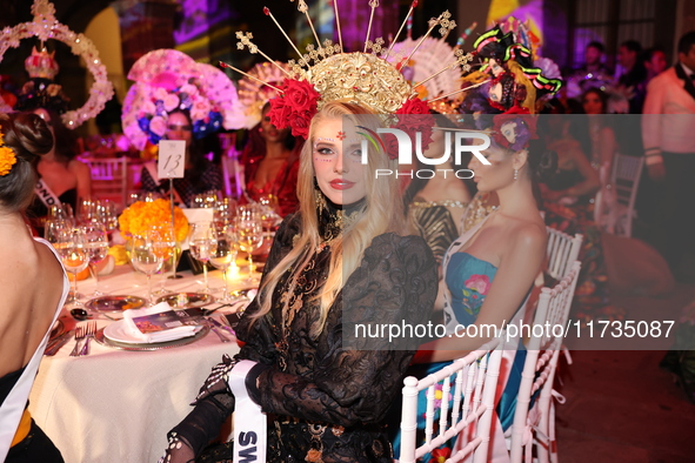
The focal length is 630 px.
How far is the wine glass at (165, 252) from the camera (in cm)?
228.9
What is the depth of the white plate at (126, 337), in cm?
196.1
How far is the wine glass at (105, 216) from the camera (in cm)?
306.0
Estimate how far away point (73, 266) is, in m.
2.184
